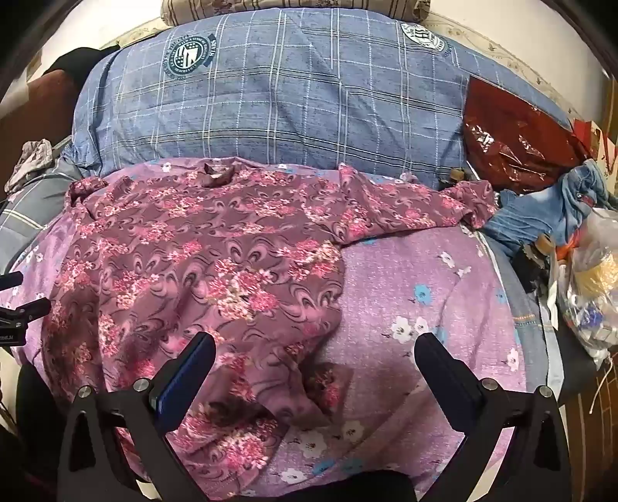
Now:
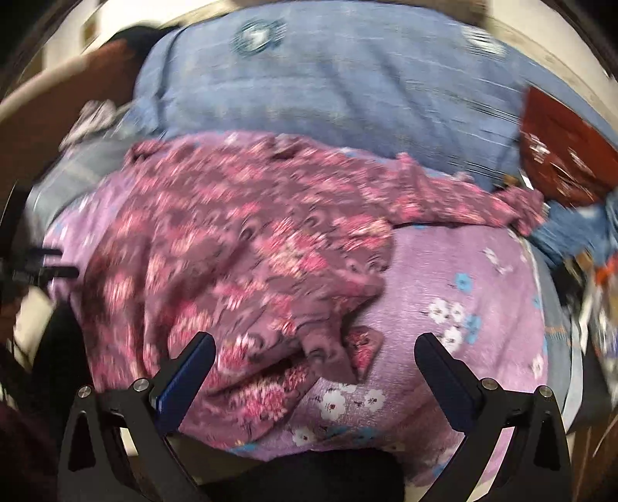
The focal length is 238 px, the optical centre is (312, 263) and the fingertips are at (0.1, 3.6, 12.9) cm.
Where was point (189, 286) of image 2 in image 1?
[142, 345]
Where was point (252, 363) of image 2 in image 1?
[221, 427]
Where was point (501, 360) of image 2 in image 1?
[474, 364]
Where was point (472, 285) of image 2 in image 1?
[432, 295]
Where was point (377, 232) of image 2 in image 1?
[325, 257]
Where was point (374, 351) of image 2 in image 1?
[341, 388]
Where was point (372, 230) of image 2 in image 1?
[319, 256]
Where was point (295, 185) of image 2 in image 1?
[235, 214]
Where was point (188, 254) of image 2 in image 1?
[135, 310]
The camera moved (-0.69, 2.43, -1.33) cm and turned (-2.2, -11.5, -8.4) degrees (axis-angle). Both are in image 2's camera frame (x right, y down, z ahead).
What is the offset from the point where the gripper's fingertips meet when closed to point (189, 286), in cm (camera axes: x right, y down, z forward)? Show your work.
Match in image 1: (142, 345)
Lens distortion: too large to triangulate
Estimated depth ~ 21.2 cm
Right of the camera ~ -12.1 cm
Down from the camera ~ 2.3 cm
From the fingertips = (right, down, depth) - fingertips = (-12.1, 2.3, 21.2) - (0.1, 3.6, 12.9) = (-12.2, -1.3, 8.3) cm
Would the fingertips close on that exact spot? no
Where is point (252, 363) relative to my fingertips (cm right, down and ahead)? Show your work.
Match in image 1: (221, 427)
Lens distortion: too large to triangulate
Estimated depth ~ 14.3 cm
Right of the camera ~ -4.0 cm
Down from the camera ~ 6.6 cm
From the fingertips = (right, down, depth) - fingertips = (-4.0, 6.6, 14.3) - (0.1, 3.6, 12.9) = (-4.1, 3.0, 1.4) cm
Would the fingertips close on that exact spot? no
